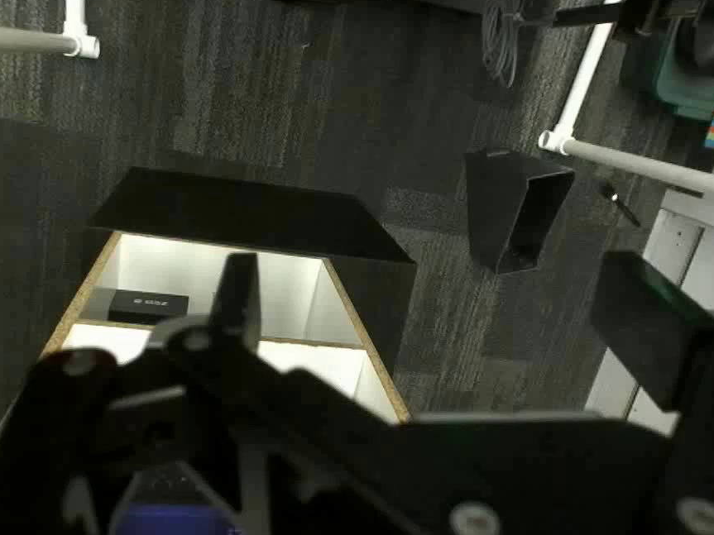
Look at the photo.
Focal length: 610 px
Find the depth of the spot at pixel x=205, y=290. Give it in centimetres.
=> 92.8 centimetres
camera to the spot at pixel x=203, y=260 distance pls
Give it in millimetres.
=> 918 millimetres
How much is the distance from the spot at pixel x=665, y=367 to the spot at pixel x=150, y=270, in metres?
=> 0.862 metres
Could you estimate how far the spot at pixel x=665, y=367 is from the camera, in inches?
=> 5.2 inches
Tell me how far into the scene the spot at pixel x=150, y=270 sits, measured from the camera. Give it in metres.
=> 0.906 metres
